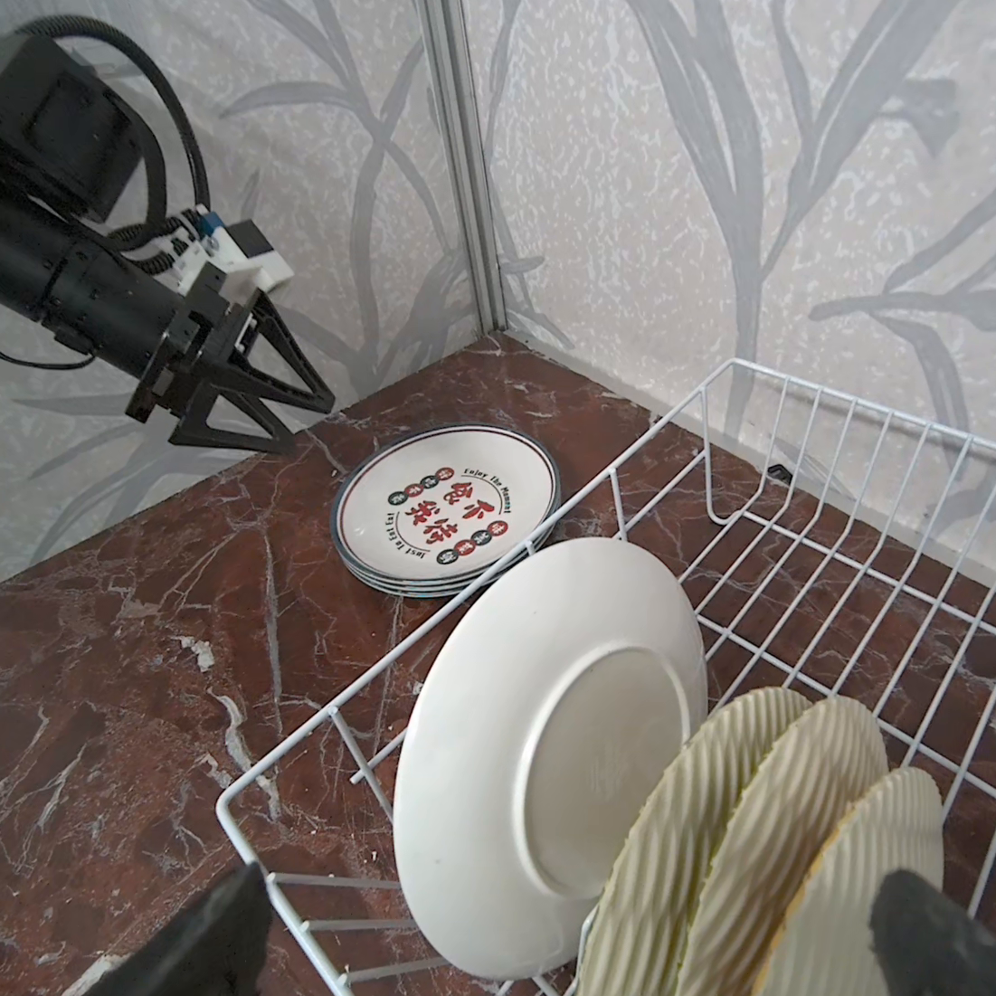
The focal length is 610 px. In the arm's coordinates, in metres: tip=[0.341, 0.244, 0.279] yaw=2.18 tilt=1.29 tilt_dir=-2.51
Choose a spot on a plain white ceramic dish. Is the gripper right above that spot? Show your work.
Plain white ceramic dish: pixel (557, 714)
Where the gripper would land: below the image
Error right in the image ≈ -0.015 m
Error up in the image ≈ 0.112 m
Image right, in the arm's axes = (cos(yaw), sin(yaw)) = (cos(2.18), sin(2.18)) = (-0.572, 0.820)
Image up, in the arm's axes = (-sin(yaw), cos(yaw)) = (-0.820, -0.572)
Move = error right * image right + error up * image up = -0.015 * (-0.572, 0.820) + 0.112 * (-0.820, -0.572) = (-0.083, -0.076) m
New position = tip + move = (0.341, 0.244) + (-0.083, -0.076) = (0.258, 0.168) m
Length of the move = sqrt((-0.083)^2 + (-0.076)^2) = 0.113 m
Lined up (within 0.02 m)? 0.113 >= 0.02, so no
